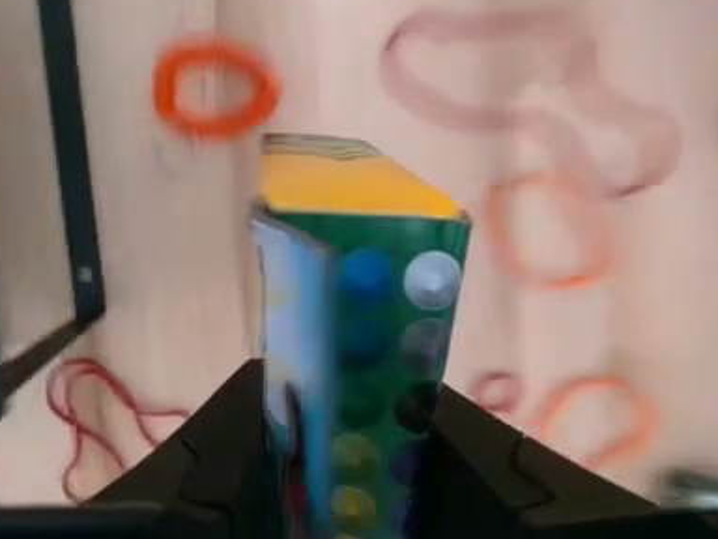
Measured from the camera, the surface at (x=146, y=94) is 11 inches away.
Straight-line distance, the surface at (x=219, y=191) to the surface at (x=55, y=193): 3 inches.
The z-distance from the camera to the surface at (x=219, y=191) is 11 inches.
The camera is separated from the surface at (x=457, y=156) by 12 inches.
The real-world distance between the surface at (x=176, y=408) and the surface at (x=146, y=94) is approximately 6 inches.
